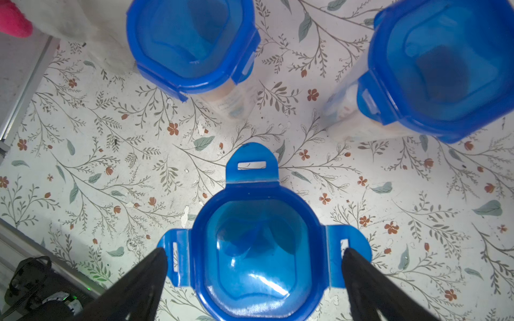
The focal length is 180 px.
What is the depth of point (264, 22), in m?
0.263
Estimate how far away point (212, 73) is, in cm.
11.6
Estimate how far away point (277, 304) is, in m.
0.107
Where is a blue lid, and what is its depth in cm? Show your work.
Location: (188, 49)
Edge pixels: (131, 50), (255, 50)
Apparent size = 255 - 131 = 124 px
Actual size ≈ 8.1 cm
Depth = focal length · actual size / apparent size = 180 · 8.1 / 124 = 11.8 cm
